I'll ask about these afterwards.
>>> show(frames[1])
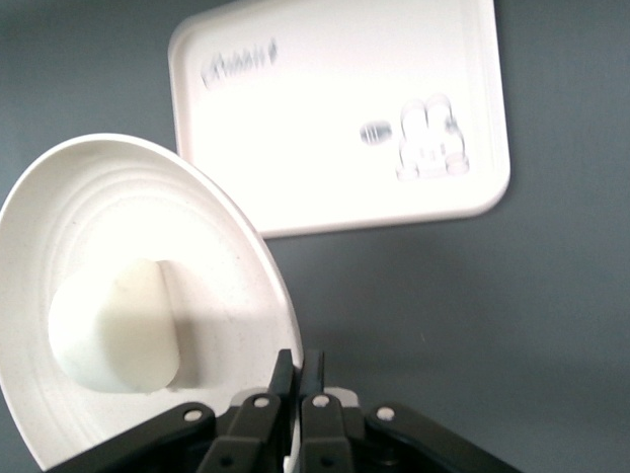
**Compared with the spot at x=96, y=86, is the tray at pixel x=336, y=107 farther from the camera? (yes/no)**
No.

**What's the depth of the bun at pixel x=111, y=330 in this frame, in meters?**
0.195 metres.

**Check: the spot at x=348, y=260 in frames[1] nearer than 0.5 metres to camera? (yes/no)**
Yes.

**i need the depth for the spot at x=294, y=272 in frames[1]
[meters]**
0.376 metres.

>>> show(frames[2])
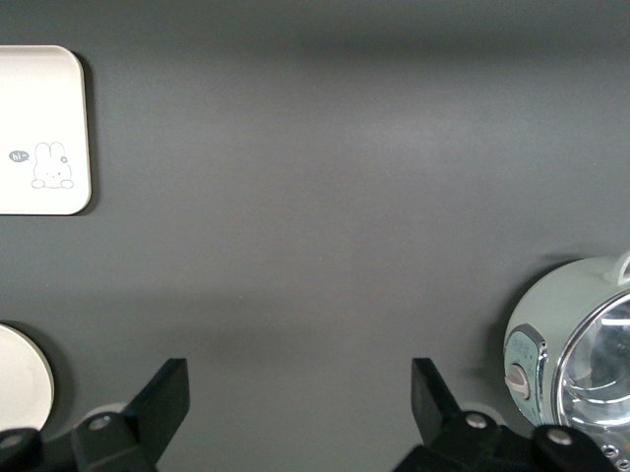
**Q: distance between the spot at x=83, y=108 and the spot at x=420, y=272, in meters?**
0.509 metres.

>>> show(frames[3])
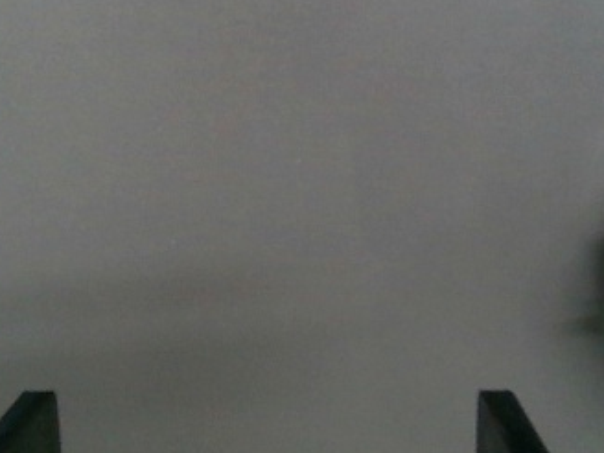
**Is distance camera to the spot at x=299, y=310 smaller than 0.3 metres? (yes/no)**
No.

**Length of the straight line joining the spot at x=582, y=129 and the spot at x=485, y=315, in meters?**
0.172 metres.

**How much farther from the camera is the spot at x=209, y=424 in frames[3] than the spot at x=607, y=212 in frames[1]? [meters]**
0.348 metres.

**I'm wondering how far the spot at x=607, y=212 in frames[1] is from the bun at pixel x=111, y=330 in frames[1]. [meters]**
0.341 metres.

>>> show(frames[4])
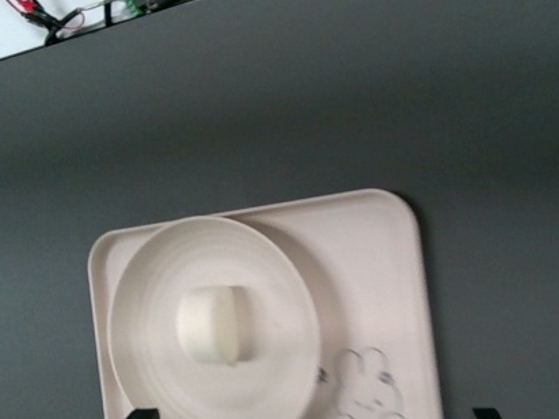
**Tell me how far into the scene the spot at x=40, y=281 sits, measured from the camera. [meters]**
0.535 metres.

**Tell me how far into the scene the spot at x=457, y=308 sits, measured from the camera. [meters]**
0.372 metres.

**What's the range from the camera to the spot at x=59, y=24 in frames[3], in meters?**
0.560 metres.

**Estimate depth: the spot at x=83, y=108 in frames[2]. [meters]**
0.511 metres.

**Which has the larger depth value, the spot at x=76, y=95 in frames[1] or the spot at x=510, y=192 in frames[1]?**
The spot at x=76, y=95 in frames[1].

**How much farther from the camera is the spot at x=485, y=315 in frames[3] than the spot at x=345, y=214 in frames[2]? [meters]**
0.085 metres.

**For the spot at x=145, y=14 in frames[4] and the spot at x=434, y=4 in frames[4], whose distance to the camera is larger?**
The spot at x=145, y=14 in frames[4].

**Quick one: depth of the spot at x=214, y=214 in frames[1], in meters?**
0.196 metres.

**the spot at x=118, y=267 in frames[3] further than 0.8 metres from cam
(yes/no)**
No.

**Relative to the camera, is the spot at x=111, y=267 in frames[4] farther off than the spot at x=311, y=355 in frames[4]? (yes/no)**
Yes.

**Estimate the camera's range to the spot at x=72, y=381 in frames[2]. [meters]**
0.563 metres.

